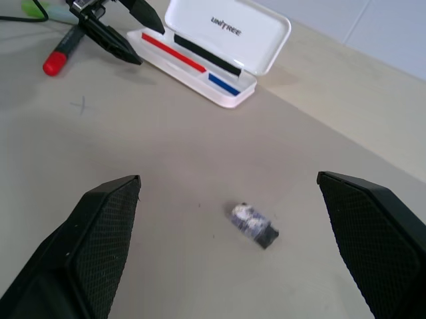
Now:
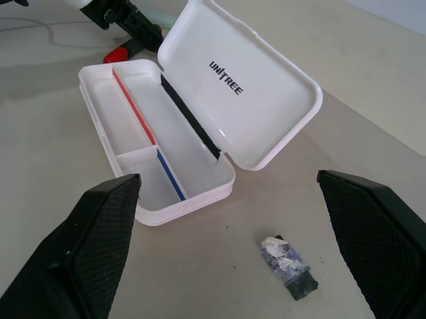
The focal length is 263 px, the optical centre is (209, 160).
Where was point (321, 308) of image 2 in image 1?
[283, 249]
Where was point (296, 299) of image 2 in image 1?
[264, 247]
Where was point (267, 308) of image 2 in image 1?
[246, 260]
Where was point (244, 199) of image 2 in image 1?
[208, 180]
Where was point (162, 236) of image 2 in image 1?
[147, 224]
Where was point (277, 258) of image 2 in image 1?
[245, 221]
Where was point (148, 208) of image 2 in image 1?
hidden
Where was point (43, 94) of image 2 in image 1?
out of view
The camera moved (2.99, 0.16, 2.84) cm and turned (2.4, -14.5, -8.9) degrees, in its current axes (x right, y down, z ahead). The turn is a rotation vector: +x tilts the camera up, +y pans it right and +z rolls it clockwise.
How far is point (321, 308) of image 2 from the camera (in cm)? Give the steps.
In image 1: (283, 249)
Lens distortion: small
Without the rotation = (283, 249) rotated by (-2.4, 14.5, 8.9) degrees = (346, 289)
Shift in x = 346 - 321 = 25 px
Pixels from centre = 346 - 209 = 137 px
Depth = (focal length * move right - pixels from centre * move ahead) / shift = (263 * 2.99 - 137 * 2.84) / 25 = (786.37 - 389.08) / 25 = 397.29 / 25 = 15.9 cm
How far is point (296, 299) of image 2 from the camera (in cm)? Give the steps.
In image 1: (264, 247)
Lens distortion: small
Without the rotation = (264, 247) rotated by (-2.4, 14.5, 8.9) degrees = (323, 281)
Shift in x = 323 - 296 = 27 px
Pixels from centre = 323 - 209 = 114 px
Depth = (focal length * move right - pixels from centre * move ahead) / shift = (263 * 2.99 - 114 * 2.84) / 27 = (786.37 - 323.76) / 27 = 462.61 / 27 = 17.1 cm
